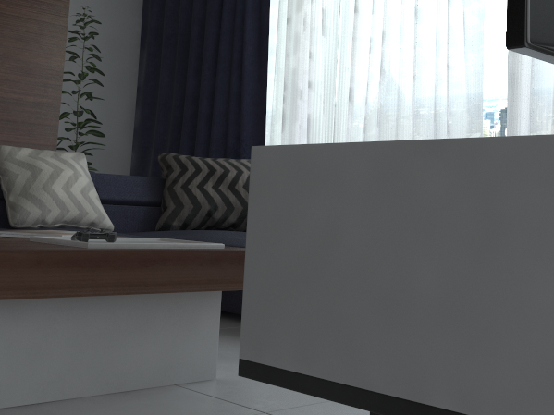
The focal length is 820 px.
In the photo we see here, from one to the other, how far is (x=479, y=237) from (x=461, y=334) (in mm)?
67

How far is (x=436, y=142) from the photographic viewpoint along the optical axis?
0.59 metres

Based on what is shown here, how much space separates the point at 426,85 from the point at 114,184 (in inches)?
71.1

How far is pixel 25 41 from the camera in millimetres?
4956

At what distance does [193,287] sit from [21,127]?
3.26 m

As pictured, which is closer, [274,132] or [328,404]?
[328,404]

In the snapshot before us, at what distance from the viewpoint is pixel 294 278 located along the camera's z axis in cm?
69

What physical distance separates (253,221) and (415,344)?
203 mm

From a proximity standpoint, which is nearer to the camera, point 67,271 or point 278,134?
point 67,271

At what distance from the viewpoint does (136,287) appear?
1.96 meters

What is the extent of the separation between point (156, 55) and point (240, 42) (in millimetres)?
1050

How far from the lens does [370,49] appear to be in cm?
487

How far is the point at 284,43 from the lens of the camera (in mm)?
5513

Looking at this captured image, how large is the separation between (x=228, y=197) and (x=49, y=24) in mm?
1704

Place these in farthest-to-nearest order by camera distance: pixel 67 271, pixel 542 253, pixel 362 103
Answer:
pixel 362 103 > pixel 67 271 > pixel 542 253

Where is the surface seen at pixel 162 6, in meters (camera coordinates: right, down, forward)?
(-0.93, -1.62, 6.51)

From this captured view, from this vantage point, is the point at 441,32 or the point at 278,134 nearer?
the point at 441,32

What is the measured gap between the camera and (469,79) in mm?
4324

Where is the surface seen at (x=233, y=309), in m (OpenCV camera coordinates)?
(-0.17, 0.40, 3.39)

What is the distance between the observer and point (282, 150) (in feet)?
2.33

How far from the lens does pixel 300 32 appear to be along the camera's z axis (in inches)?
213

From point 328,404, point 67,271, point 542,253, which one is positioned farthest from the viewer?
point 328,404

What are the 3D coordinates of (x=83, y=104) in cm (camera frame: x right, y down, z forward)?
(-149, -80, 638)
